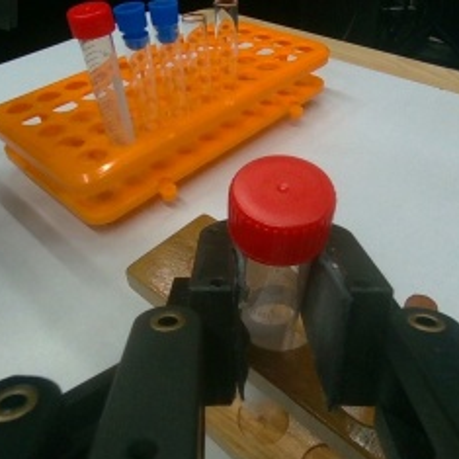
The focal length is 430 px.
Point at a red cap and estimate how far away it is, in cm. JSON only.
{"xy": [280, 198], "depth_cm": 6.6}
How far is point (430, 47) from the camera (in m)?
1.891
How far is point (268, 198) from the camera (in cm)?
6.6
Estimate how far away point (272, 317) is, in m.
0.087
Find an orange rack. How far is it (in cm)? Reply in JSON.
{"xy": [102, 176], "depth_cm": 23.5}
